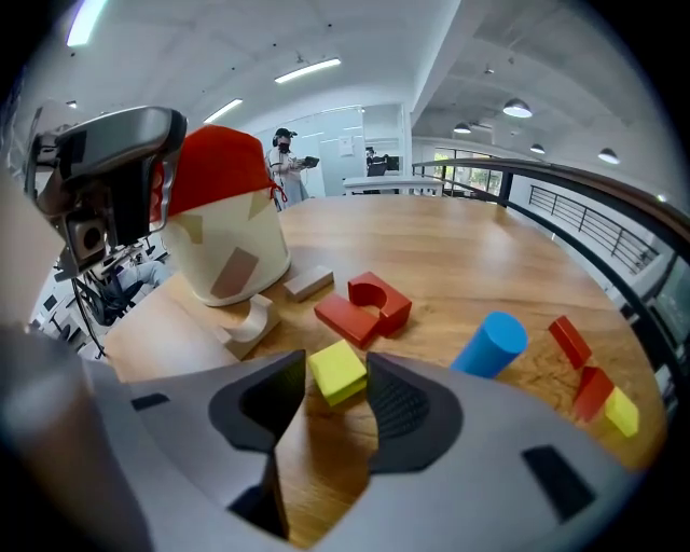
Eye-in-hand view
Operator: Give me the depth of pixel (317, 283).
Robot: 202 millimeters
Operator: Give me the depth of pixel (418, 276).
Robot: 206 millimeters
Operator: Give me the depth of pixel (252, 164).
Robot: 157 millimeters
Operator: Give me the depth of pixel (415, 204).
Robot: 530 millimeters
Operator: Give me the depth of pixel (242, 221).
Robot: 167 millimeters
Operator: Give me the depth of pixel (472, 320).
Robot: 136 millimeters
